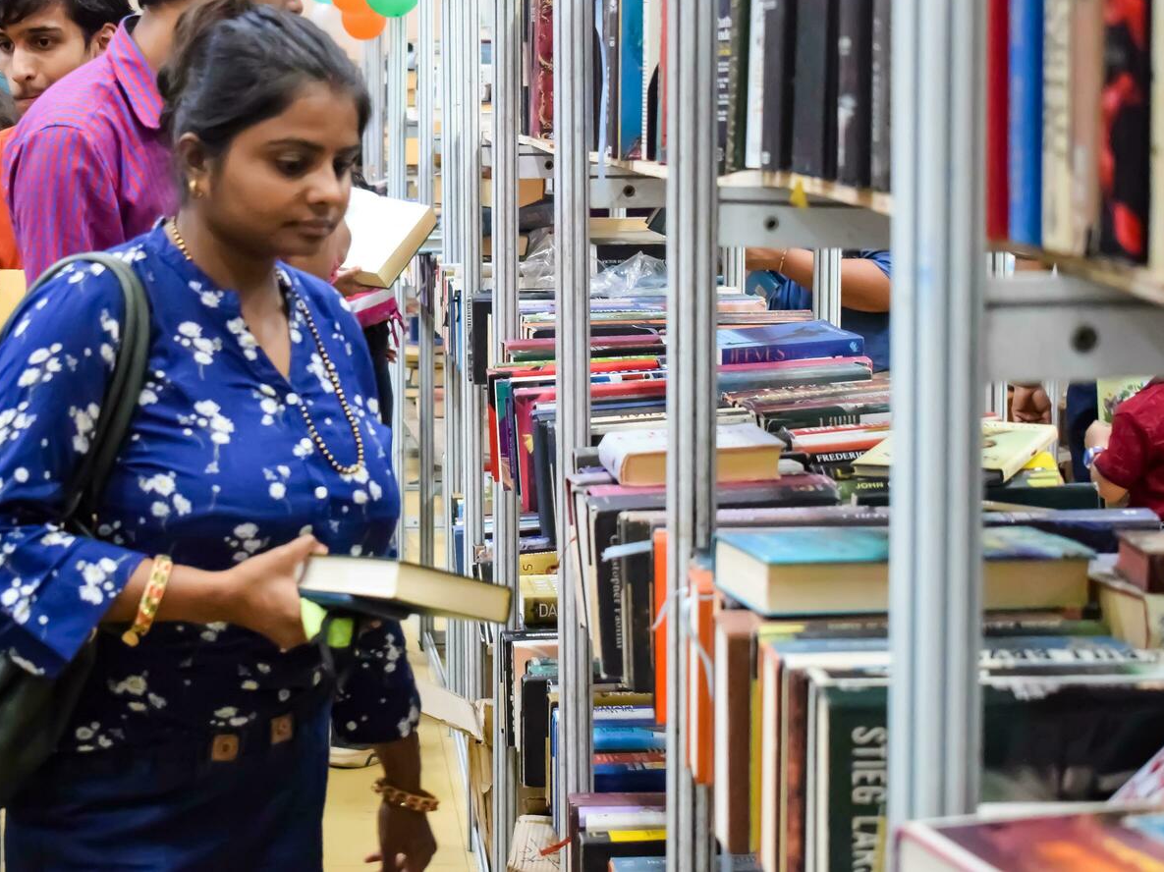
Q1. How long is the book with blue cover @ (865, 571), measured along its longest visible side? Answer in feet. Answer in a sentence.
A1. My estimate is 0.8 feet.

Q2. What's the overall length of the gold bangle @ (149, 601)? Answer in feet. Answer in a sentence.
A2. That's around 0.2 feet.

